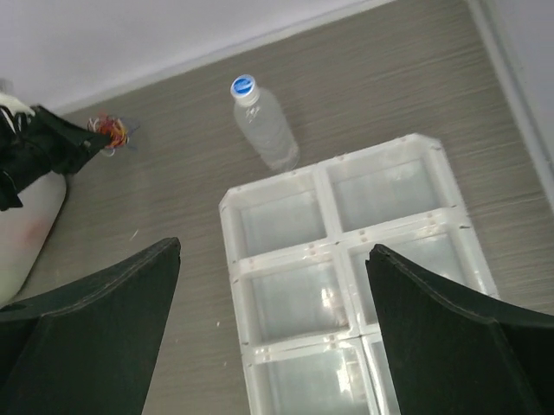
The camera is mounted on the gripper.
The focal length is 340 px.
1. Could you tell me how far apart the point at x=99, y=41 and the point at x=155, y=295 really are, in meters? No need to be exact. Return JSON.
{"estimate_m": 0.70}
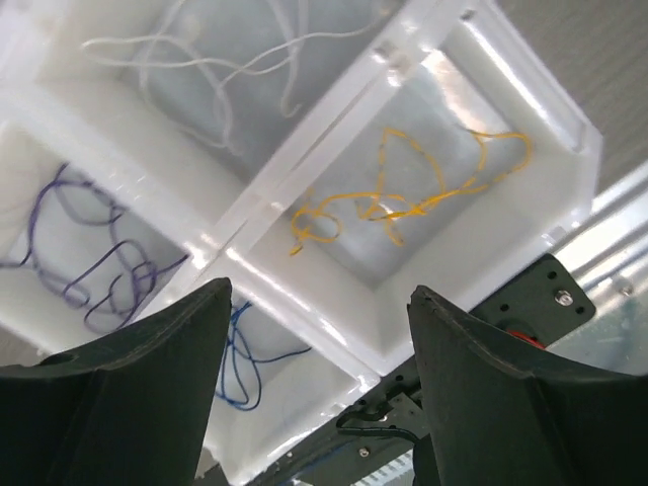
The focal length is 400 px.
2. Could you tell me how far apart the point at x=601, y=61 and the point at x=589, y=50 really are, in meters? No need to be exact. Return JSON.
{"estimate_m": 0.01}
